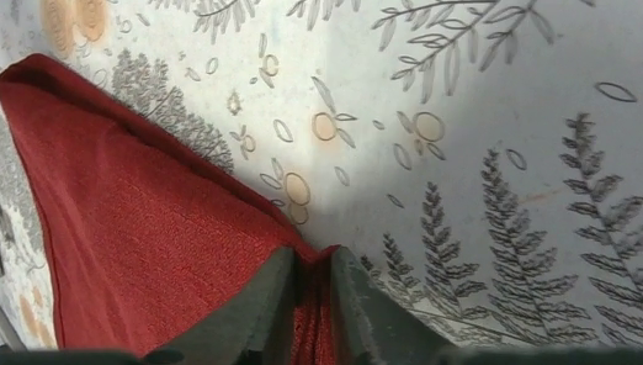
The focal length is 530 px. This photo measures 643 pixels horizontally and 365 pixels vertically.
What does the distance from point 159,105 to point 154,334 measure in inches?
4.16

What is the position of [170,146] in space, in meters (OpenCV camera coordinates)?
(-0.059, -0.014, 0.207)

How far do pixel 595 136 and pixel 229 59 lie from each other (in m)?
0.11

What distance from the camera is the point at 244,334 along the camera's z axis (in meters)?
0.08

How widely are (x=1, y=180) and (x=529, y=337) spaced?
0.42 m

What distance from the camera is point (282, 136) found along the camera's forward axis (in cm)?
16.2

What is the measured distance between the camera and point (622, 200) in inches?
3.87

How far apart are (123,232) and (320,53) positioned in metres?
0.13

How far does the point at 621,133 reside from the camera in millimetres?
96

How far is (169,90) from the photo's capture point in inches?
7.91

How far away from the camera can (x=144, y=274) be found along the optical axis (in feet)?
0.74

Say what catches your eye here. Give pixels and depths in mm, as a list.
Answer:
- napkin [145,247]: 219 mm

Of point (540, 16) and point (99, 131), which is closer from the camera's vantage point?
point (540, 16)

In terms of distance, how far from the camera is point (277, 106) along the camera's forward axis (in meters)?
0.16

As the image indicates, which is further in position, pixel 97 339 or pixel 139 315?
pixel 97 339

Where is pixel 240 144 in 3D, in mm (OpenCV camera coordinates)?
(-27, -12, 178)

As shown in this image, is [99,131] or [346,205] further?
[99,131]

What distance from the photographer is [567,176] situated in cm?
10.5
